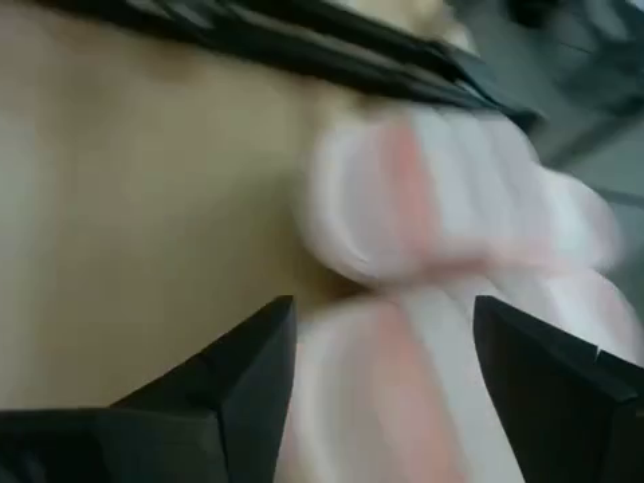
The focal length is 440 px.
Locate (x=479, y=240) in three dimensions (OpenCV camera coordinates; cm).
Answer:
(7.6, 0.0, 20.5)

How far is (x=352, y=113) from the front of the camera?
34.1 cm

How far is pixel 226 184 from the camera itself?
10.24 inches

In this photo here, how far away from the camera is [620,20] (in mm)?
2563

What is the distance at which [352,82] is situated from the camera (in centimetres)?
34.8

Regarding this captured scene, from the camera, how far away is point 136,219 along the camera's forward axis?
226 millimetres

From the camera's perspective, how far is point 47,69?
0.237m

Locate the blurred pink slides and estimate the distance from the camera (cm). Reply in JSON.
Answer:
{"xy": [466, 175], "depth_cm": 20.8}

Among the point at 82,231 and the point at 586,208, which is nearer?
the point at 82,231

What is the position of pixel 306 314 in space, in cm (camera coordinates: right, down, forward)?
(-0.8, 4.1, 24.9)

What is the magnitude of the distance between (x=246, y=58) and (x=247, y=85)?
24mm

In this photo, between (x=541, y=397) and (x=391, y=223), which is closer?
(x=541, y=397)

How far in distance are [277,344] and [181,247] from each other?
0.163m

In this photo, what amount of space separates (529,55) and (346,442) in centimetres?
320.7

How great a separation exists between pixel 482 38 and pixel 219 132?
2.719 meters

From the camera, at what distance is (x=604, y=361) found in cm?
6.8

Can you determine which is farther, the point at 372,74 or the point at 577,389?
the point at 372,74

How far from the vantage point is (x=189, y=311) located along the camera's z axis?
0.219 meters
